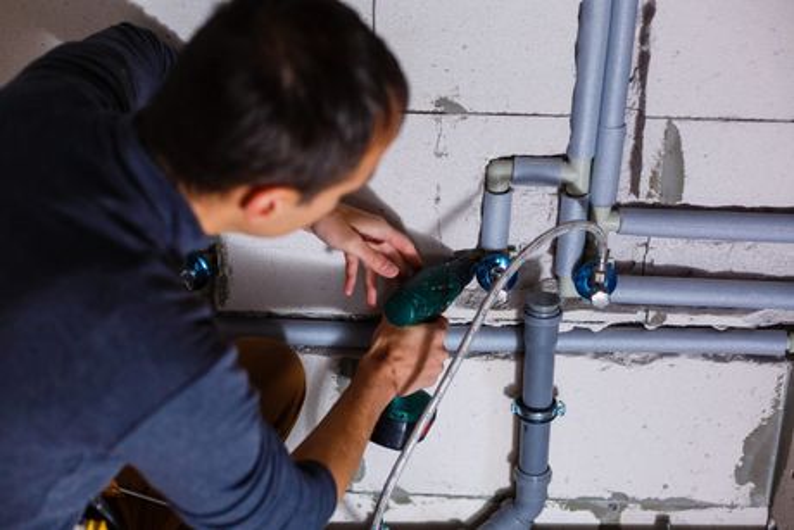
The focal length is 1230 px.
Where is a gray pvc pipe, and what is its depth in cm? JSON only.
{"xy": [515, 335], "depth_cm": 162.0}
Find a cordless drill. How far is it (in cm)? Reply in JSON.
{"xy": [418, 311], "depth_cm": 146.4}
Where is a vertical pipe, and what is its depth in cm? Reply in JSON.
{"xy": [539, 377], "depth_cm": 158.0}
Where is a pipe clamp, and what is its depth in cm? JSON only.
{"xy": [537, 413], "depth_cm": 159.8}
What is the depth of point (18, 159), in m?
1.187
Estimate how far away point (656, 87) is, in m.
1.469
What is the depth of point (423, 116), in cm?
149.3
